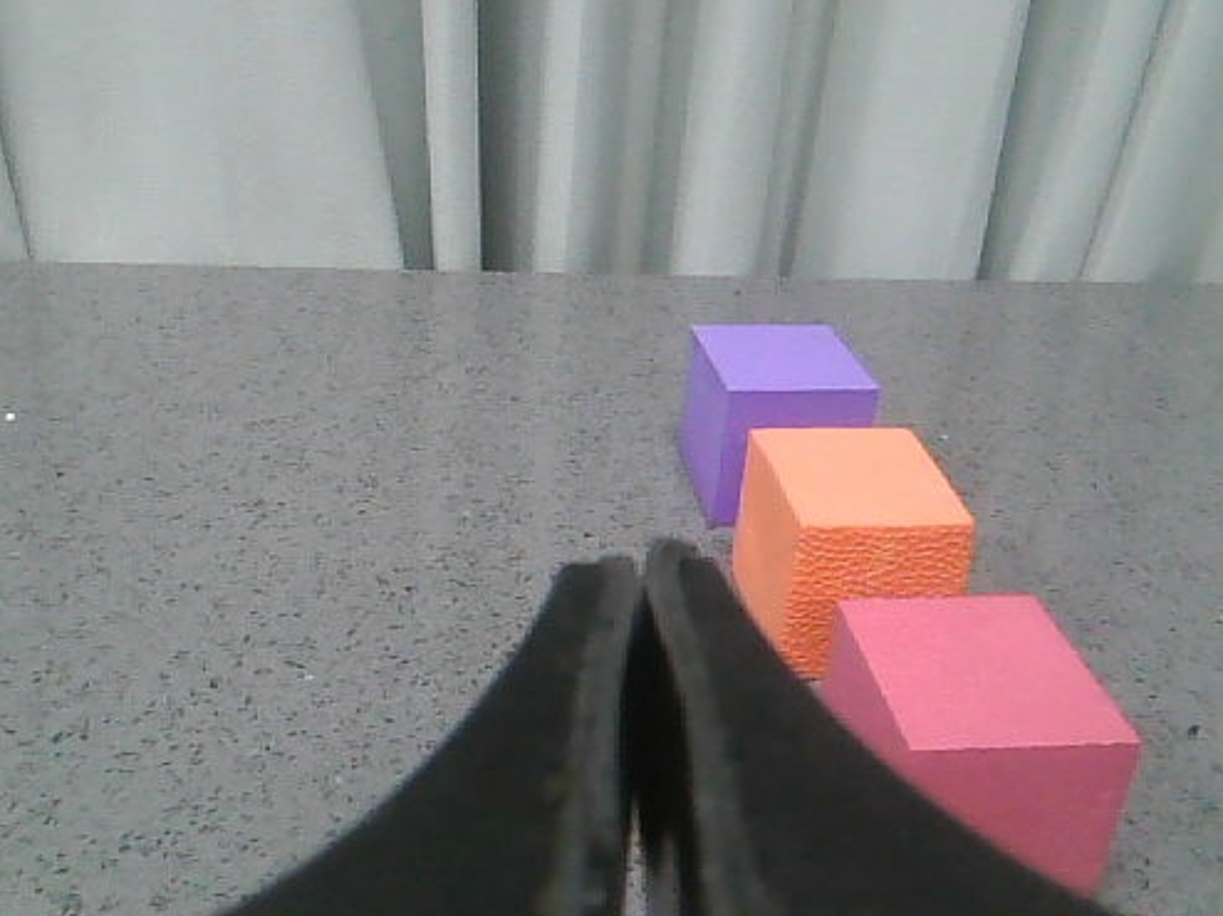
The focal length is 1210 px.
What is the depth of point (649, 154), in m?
0.735
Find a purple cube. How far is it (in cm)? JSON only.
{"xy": [758, 375], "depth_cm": 46.8}
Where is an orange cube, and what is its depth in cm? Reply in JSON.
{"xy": [850, 513], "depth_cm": 37.8}
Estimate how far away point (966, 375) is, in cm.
62.7
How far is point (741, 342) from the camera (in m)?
0.494
